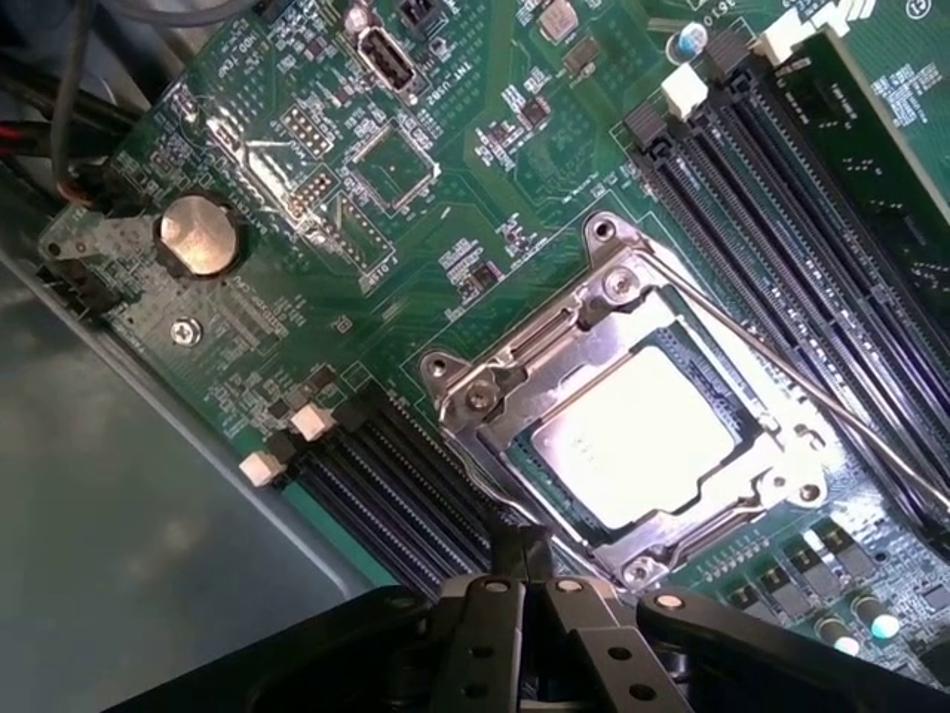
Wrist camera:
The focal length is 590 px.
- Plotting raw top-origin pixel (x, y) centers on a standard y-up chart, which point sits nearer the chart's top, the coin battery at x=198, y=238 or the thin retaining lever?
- the thin retaining lever
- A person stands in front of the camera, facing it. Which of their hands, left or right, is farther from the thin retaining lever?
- right
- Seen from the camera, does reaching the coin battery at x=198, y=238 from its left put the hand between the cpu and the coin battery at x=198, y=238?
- no
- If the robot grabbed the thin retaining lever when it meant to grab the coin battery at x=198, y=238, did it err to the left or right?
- right
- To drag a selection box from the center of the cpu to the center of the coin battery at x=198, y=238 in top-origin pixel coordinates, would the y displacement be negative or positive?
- negative
